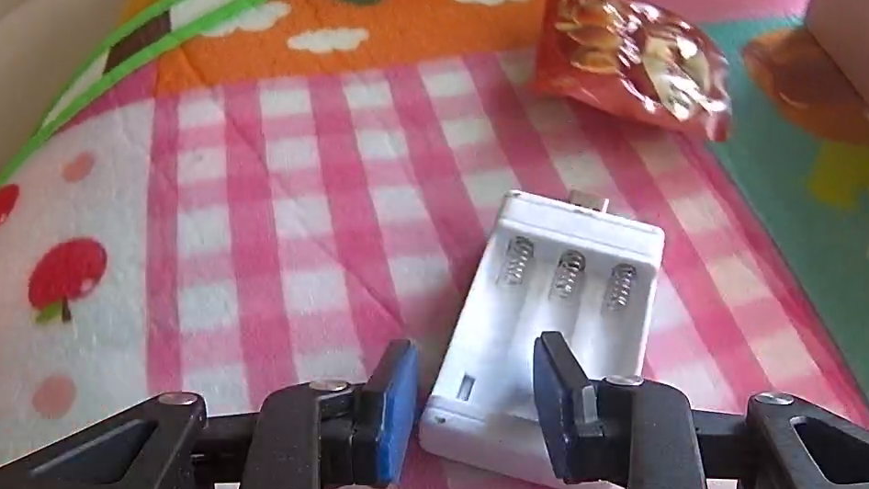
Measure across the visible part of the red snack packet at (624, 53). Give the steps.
True size ~ 7.4 cm
Opposite edges: (541, 29), (728, 85)
Size in pixels = sqrt((728 - 541)**2 + (85 - 29)**2) = 195 px
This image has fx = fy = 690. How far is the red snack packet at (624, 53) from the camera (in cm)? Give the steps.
Depth = focal length * true size / size in pixels = 690 * 7.4 / 195 = 26.2 cm
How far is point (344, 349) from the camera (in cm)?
17.8
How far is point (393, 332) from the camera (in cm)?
18.3
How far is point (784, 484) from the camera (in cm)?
7.3
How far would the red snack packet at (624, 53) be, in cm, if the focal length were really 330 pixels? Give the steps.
Depth = focal length * true size / size in pixels = 330 * 7.4 / 195 = 12.5 cm
